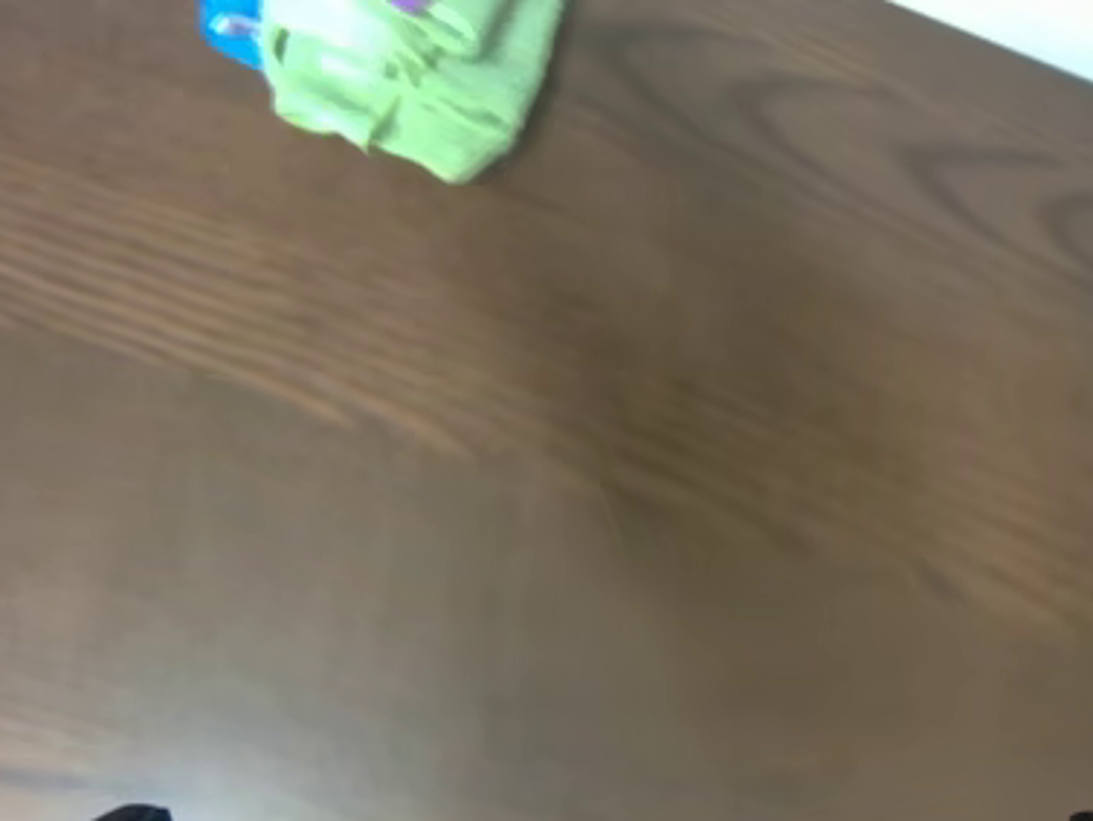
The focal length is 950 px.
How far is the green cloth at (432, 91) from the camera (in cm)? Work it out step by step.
Physical size ≈ 12.3 cm
Opposite edges: (273, 91), (537, 91)
Size in the image = 537 − 273 = 264 px
Depth = focal length × physical size / size in the image = 950 × 12.3 / 264 = 44.3 cm
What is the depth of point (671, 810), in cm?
45.5
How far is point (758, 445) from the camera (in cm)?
50.1
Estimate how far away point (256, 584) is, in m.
0.434
